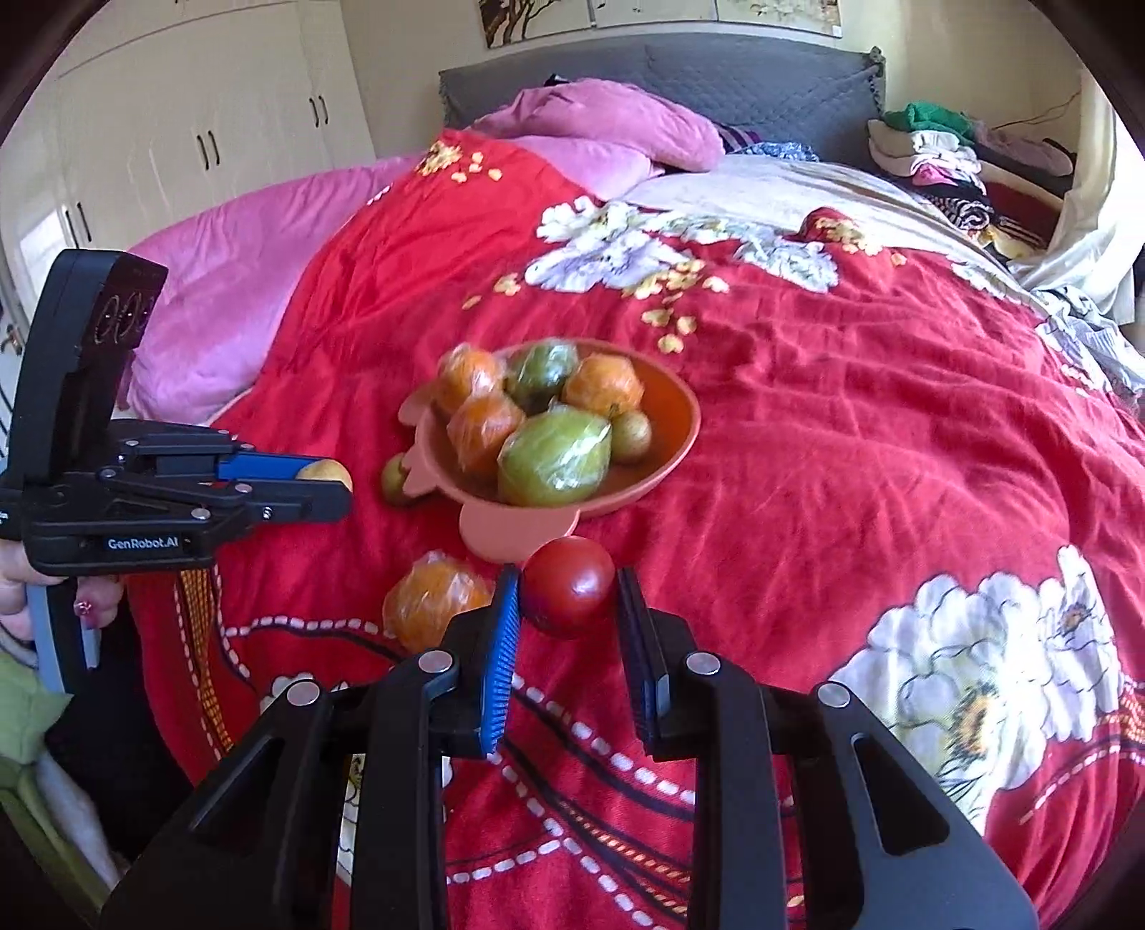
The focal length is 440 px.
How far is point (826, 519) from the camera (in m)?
0.150
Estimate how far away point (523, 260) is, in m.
0.415
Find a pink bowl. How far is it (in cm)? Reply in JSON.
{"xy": [502, 534], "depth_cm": 16.1}
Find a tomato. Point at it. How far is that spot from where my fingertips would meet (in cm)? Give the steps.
Where the fingertips would meet: at (570, 591), depth ~ 12.9 cm
Tomato: at (570, 576), depth ~ 10.9 cm
Ahead = object depth - fingertip depth = 10.9 - 12.9 = -2.0 cm
Right of the fingertips ~ 0.0 cm
Down from the fingertips ~ -1.0 cm
Distance = sqrt(ahead**2 + right**2 + down**2) = sqrt((-2.0)**2 + 0.0**2 + (-1.0)**2) = 2.2 cm
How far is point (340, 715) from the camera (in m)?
0.065
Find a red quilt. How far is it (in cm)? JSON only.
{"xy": [904, 508], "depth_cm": 14.2}
